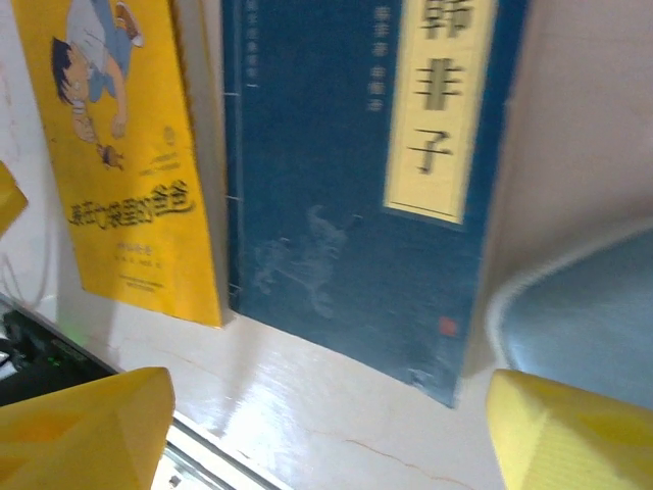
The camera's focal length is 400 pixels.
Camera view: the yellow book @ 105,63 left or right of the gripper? With the gripper as reference, the yellow book @ 105,63 sits to the left.
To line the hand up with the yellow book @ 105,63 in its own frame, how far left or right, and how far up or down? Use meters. To line the gripper up with the yellow book @ 105,63 in its own frame, it should move 0.119 m to the left and 0.063 m up.
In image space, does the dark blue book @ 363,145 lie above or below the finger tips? In the image, the dark blue book @ 363,145 is above the finger tips.
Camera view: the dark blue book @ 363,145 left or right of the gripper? With the gripper as reference, the dark blue book @ 363,145 sits to the right.
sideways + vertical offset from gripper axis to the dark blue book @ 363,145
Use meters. The alignment correction needed for the dark blue book @ 363,145 in the gripper's own frame is 0.013 m to the right and 0.037 m up.
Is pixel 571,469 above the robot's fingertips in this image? No.
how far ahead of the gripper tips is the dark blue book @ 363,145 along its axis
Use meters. Along the tool axis, the dark blue book @ 363,145 sits beyond the tool tip by 0.087 m.
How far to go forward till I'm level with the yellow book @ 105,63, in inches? Projected onto the approach axis, the distance from the fingertips to the yellow book @ 105,63 comes to 6.3 in.
